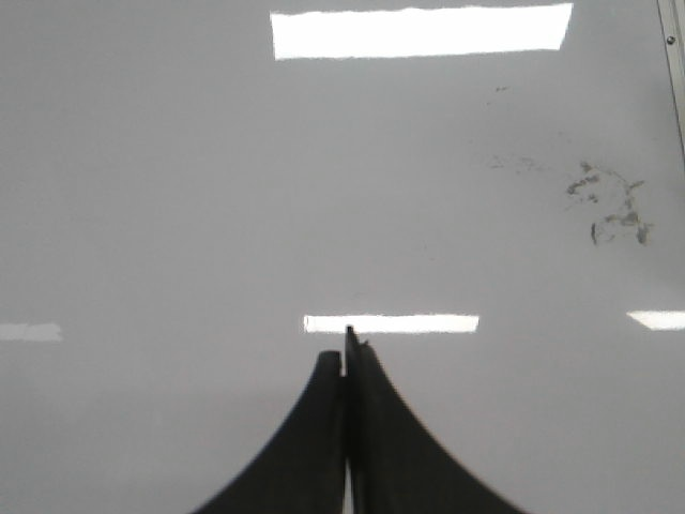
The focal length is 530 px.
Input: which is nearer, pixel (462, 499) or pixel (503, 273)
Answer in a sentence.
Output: In the comparison between pixel (462, 499) and pixel (503, 273), the closer to the camera is pixel (462, 499).
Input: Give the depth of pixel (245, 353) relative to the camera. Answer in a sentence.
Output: Pixel (245, 353) appears at a camera distance of 337 millimeters.
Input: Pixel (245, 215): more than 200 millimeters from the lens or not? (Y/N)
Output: Y.
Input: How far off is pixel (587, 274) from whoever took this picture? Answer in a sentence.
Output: In camera coordinates, pixel (587, 274) has a depth of 340 millimeters.
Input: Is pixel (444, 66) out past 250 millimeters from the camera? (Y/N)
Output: Y.
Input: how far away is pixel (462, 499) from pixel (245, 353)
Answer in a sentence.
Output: In the real scene, pixel (245, 353) and pixel (462, 499) are separated by 287 millimeters, point to point.
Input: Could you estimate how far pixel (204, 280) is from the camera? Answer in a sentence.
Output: The z-distance from the camera to pixel (204, 280) is 348 millimeters.
